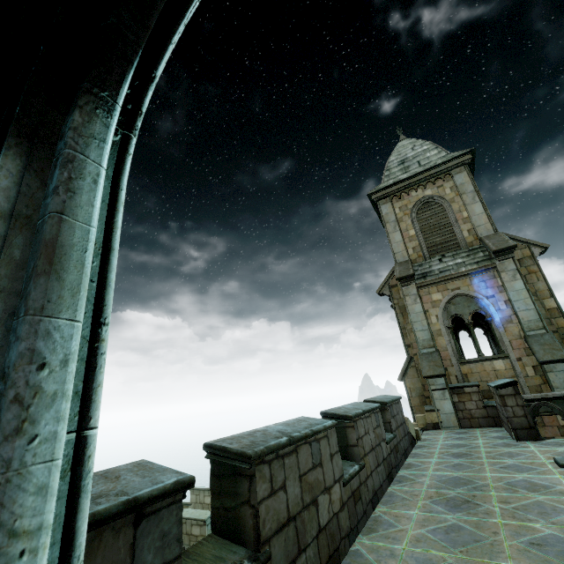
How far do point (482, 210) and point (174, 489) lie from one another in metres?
17.5

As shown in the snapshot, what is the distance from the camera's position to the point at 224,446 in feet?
9.98

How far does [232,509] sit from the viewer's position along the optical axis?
2.85m

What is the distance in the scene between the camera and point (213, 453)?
10.2 ft

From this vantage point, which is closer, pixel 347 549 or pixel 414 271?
pixel 347 549

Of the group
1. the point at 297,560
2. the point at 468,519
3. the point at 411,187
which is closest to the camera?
the point at 297,560

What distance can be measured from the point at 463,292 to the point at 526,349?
10.6ft

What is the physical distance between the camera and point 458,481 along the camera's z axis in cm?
603

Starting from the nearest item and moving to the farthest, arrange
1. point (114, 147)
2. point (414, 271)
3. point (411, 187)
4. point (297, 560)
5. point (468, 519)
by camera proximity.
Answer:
1. point (114, 147)
2. point (297, 560)
3. point (468, 519)
4. point (414, 271)
5. point (411, 187)

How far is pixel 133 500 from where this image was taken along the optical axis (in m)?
1.81

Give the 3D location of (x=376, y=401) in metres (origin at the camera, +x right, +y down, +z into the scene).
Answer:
(2.75, 3.47, 8.20)

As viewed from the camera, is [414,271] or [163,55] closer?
[163,55]

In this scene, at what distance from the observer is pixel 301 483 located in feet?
11.4

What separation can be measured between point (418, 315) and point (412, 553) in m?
11.7

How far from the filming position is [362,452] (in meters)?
5.46

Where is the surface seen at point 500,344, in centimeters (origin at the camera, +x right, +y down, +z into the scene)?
(949, 269, 1223)

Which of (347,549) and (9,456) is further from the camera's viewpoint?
(347,549)

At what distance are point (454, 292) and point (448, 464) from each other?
28.2ft

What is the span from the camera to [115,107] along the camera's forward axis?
124cm

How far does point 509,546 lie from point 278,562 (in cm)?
315

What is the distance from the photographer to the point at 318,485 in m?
3.79

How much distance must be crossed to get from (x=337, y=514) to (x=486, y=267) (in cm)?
1312

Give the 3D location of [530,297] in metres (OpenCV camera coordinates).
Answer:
(10.59, 0.66, 12.04)
